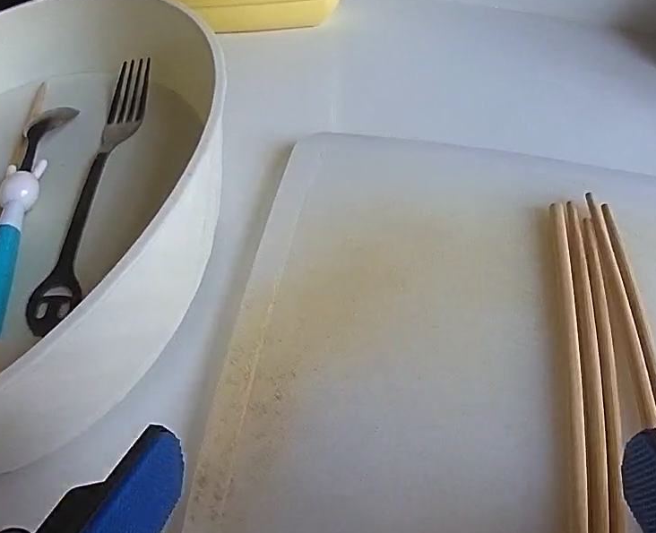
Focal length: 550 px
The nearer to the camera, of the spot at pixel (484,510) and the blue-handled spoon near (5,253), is the spot at pixel (484,510).
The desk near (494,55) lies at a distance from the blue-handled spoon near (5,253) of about thirty-two centimetres.
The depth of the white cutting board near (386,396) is twenty centimetres.
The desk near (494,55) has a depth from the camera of thirty-five centimetres.
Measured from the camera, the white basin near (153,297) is eighteen centimetres away.
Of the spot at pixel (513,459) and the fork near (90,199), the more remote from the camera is the fork near (90,199).
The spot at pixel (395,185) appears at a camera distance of twenty-six centimetres.
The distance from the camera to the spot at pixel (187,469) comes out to nineteen centimetres.
